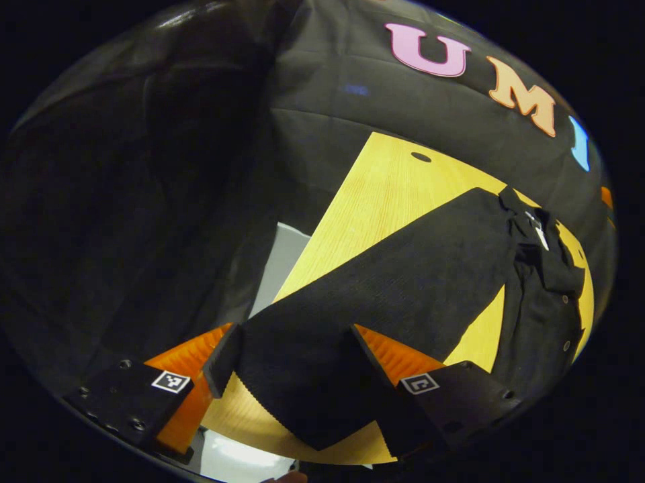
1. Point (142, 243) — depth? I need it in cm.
27.9 cm
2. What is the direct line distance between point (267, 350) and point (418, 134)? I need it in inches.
31.4 in
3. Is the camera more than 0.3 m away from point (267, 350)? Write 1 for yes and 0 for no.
0
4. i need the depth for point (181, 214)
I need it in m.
0.379 m
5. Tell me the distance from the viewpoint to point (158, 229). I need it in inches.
12.4 in
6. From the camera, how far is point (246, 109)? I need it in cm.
49.2 cm
